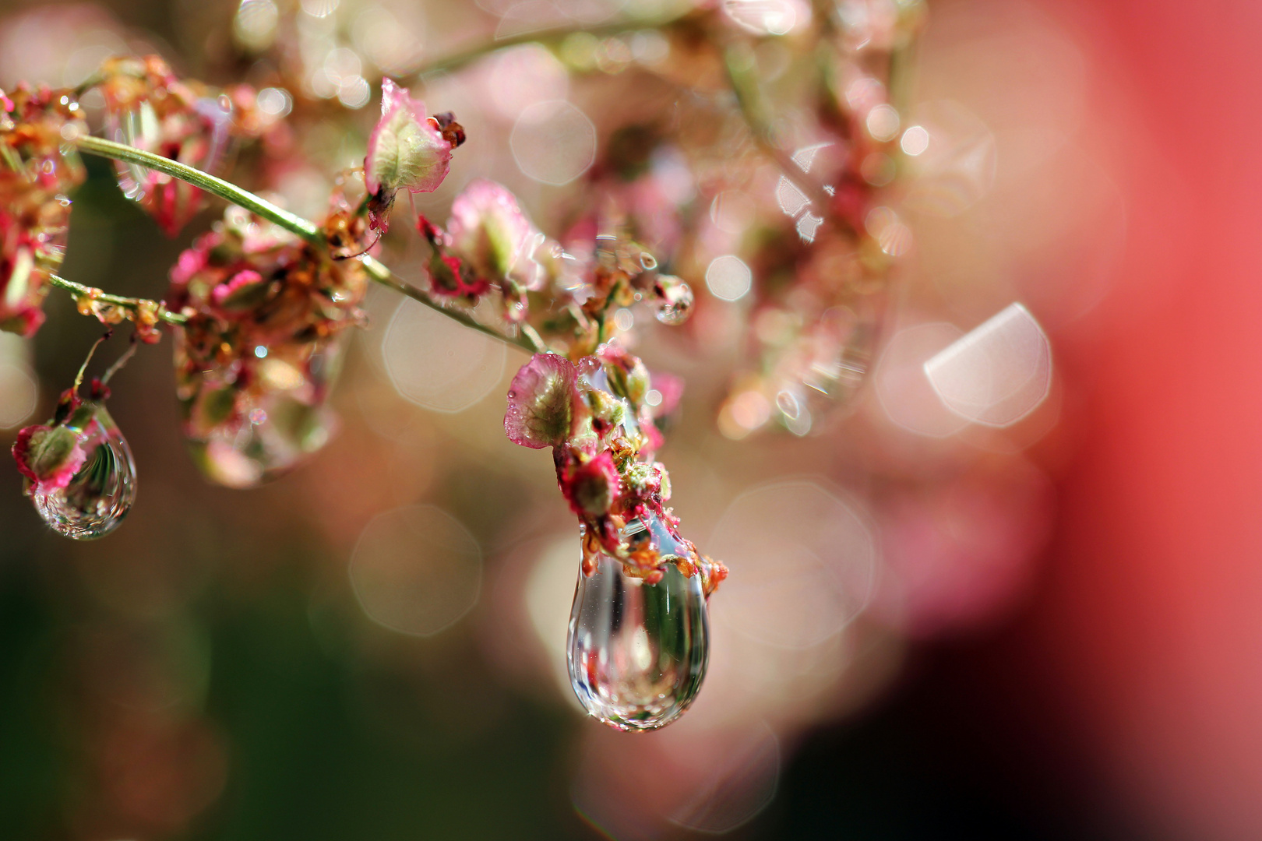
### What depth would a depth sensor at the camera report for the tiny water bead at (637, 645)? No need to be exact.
Around 0.03m.

